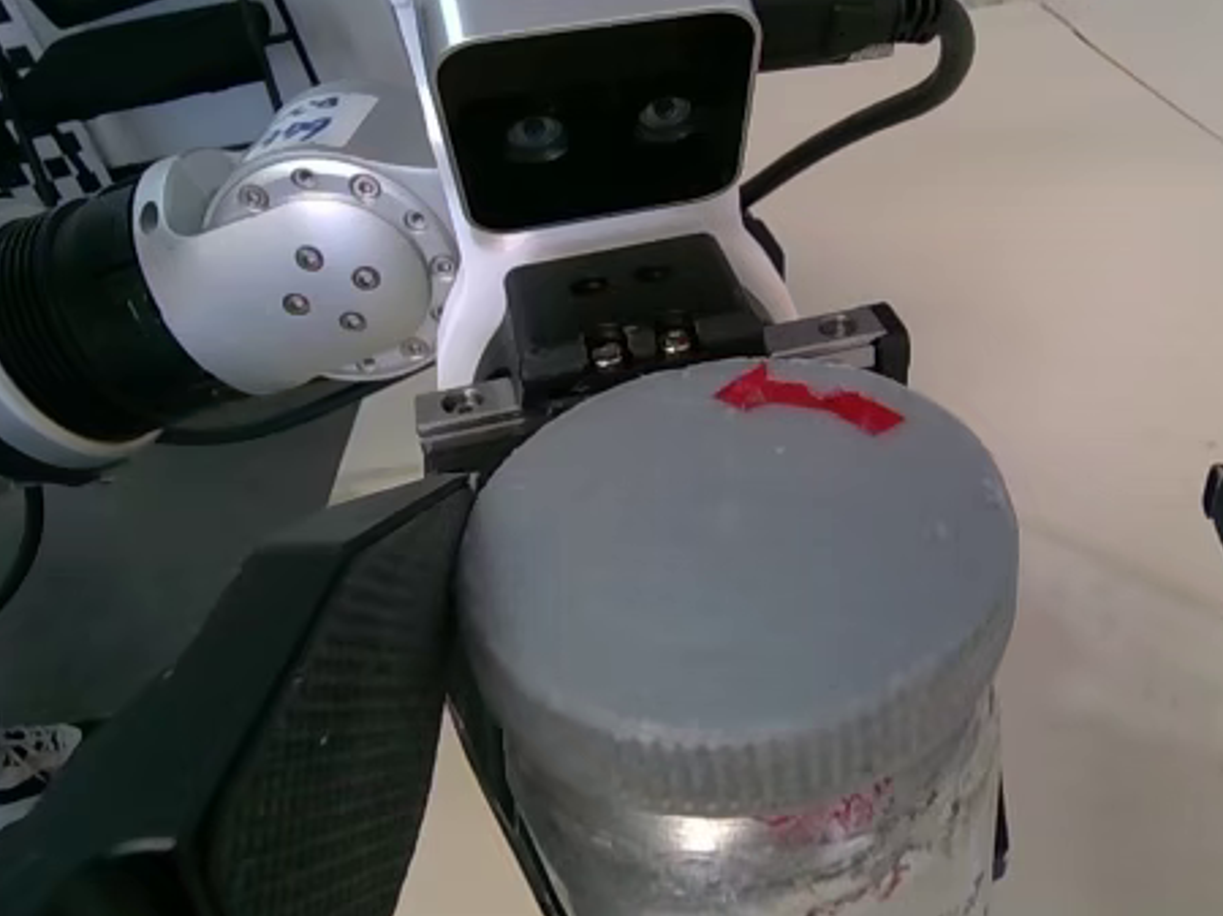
- Wider than 0.06 m? I mean the still-seated round grey ribbed lid seen at x=740, y=574. True or false?
- false
